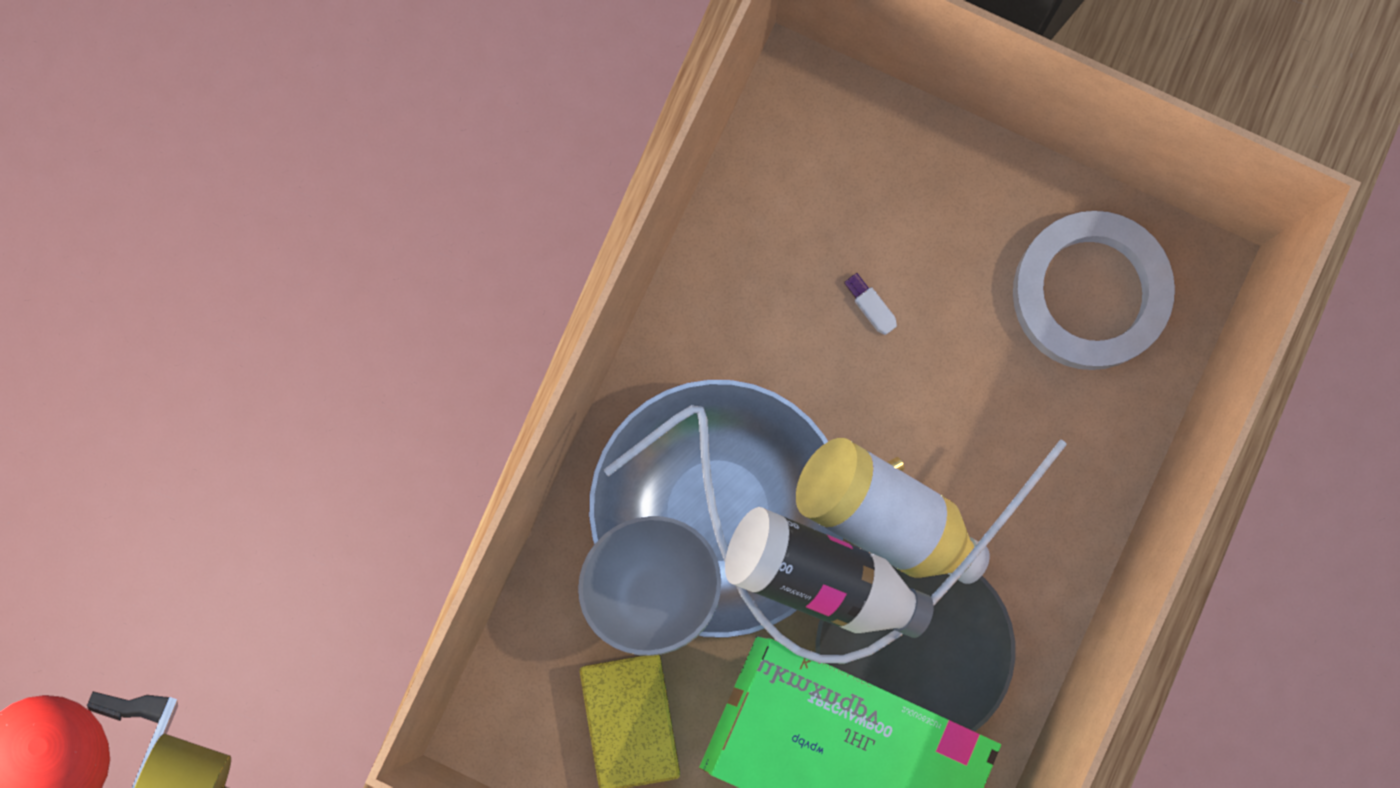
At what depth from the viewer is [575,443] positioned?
59.82 inches

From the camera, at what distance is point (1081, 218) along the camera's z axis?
151.1cm

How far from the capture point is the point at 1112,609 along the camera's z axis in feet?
4.74

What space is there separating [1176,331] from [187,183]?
4.180 feet

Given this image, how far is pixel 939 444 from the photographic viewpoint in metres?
1.52

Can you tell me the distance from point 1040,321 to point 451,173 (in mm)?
1041

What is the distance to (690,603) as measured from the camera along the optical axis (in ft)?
4.74

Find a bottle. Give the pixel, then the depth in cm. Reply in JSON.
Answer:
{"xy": [886, 512], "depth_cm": 138.2}

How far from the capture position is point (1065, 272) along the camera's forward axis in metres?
1.53

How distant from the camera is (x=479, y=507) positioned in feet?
7.68

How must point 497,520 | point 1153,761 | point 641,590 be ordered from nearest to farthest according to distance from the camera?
point 497,520, point 641,590, point 1153,761

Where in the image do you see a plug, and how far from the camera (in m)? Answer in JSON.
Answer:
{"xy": [871, 305], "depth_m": 1.516}

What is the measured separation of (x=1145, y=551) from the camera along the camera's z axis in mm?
1424

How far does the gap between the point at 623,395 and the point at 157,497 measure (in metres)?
0.99

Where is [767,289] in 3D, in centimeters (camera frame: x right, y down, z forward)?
(4.9, -7.6, 153.0)

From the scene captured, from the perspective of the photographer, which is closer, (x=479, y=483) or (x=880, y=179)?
(x=880, y=179)

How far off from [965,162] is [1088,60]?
22.4 cm

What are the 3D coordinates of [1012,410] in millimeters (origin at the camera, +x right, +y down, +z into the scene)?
(226, 12, 1521)

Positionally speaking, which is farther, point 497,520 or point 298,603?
point 298,603
